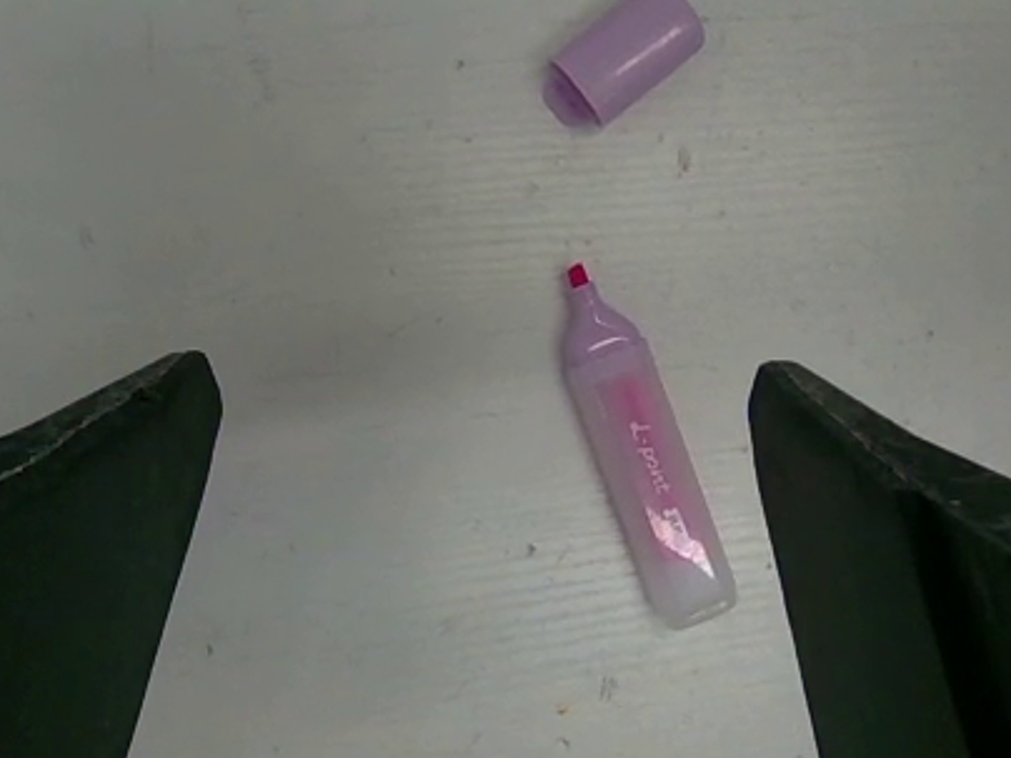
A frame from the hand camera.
What gripper opening do I need for the pink marker? I need it in m. Leave out the unit.
Answer:
0.024
camera to the pink marker distance pls
I need it in m. Leave out the unit.
Answer:
0.266
